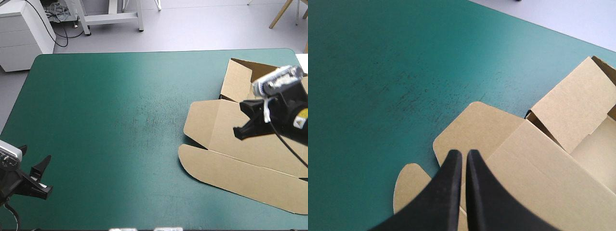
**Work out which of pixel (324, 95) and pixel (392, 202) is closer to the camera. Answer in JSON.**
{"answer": "pixel (392, 202)"}

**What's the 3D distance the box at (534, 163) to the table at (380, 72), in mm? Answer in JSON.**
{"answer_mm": 404}

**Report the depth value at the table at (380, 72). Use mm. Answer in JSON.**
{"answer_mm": 573}

